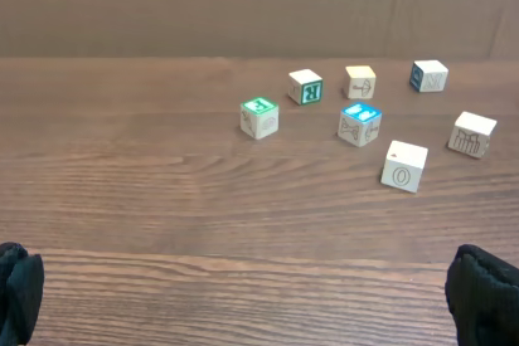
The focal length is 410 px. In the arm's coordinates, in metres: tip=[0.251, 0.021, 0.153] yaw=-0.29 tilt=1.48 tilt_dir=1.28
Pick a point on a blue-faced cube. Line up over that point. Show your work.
Blue-faced cube: at (360, 116)
Spot straight below the gripper: below the picture
Error right in the picture: about 0.126 m
Error up in the picture: about 0.284 m
Picture right, in the arm's axes = (cos(yaw), sin(yaw)) = (cos(-0.29), sin(-0.29)) = (0.958, -0.286)
Picture up, in the arm's axes = (-sin(yaw), cos(yaw)) = (0.286, 0.958)
Move = error right * picture right + error up * picture up = 0.126 * (0.958, -0.286) + 0.284 * (0.286, 0.958) = (0.202, 0.236) m
Target = tip + move = (0.251, 0.021) + (0.202, 0.236) = (0.453, 0.257) m
Distance to move = sqrt(0.202^2 + 0.236^2) = 0.311 m
Lined up to begin with (within 0.02 m)? 0.311 >= 0.02, so no
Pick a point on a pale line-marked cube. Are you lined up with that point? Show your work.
Pale line-marked cube: at (406, 159)
Spot straight below the gripper: below the picture
Error right in the picture: about 0.147 m
Error up in the picture: about 0.215 m
Picture right, in the arm's axes = (cos(yaw), sin(yaw)) = (cos(-0.29), sin(-0.29)) = (0.958, -0.286)
Picture up, in the arm's axes = (-sin(yaw), cos(yaw)) = (0.286, 0.958)
Move = error right * picture right + error up * picture up = 0.147 * (0.958, -0.286) + 0.215 * (0.286, 0.958) = (0.202, 0.164) m
Target = tip + move = (0.251, 0.021) + (0.202, 0.164) = (0.453, 0.185) m
Distance to move = sqrt(0.202^2 + 0.164^2) = 0.260 m
Lined up (within 0.02 m)? 0.260 >= 0.02, so no
